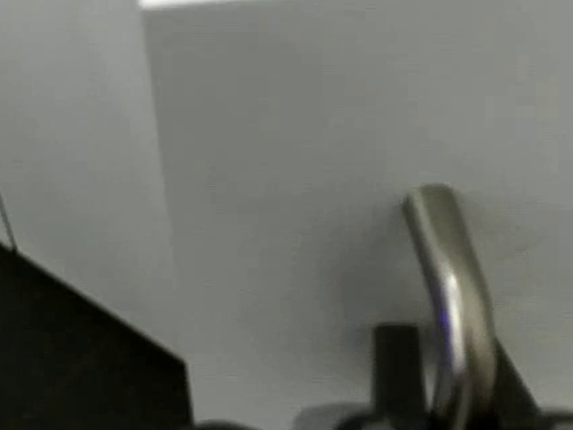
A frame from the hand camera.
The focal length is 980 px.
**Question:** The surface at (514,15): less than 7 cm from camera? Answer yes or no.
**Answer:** No.

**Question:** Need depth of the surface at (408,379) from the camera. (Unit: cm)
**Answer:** 14.5 cm.

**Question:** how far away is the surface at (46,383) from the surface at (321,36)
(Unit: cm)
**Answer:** 103.2 cm.

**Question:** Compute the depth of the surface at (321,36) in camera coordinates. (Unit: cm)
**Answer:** 14.7 cm.

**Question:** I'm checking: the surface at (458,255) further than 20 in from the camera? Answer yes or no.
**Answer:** No.

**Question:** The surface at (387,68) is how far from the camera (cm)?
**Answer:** 15.0 cm.

